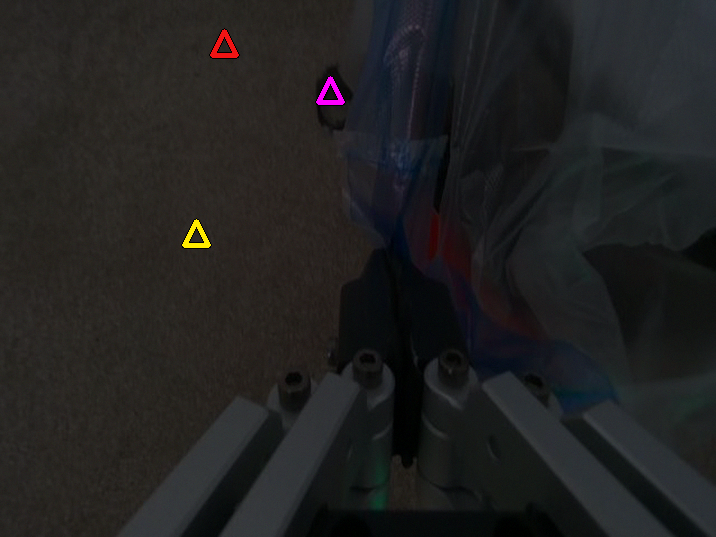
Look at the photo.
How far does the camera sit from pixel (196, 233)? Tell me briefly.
From the lens, pixel (196, 233) is about 34.0 centimetres away.

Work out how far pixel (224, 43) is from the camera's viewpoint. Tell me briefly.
The range from the camera to pixel (224, 43) is 40.1 centimetres.

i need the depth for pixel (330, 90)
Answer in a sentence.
As far as I can tell, pixel (330, 90) is 40.0 centimetres from the camera.

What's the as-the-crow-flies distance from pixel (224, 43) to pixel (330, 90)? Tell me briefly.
The distance of pixel (224, 43) from pixel (330, 90) is about 12.5 centimetres.

